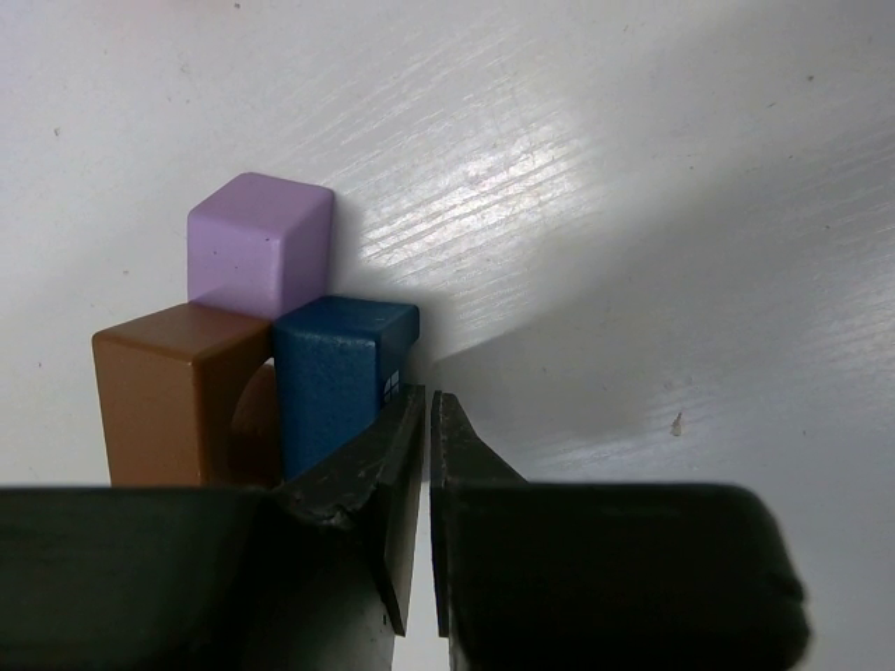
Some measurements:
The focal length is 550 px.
### Of the two upright gridlines in a rule-of-thirds overlay, which one, left or right, is more distant from the purple block located at (259, 234)?
Right

### For a viewer looking at a mirror reflection of this photo, which item sits on the left-hand side, the brown arch block located at (175, 369) or the blue notched block located at (340, 348)?
The blue notched block

### If someone at the camera is told to take the leftmost of the two, which do they pick, the brown arch block located at (175, 369) or the blue notched block located at (340, 348)?
The brown arch block

### Using top-left origin pixel coordinates, which of the purple block located at (259, 234) or the blue notched block located at (340, 348) has the minimum vertical coordinate?
The purple block

### To crop the purple block located at (259, 234) out of the photo while keeping the brown arch block located at (175, 369), which edge should you trim from: bottom or top?
Top

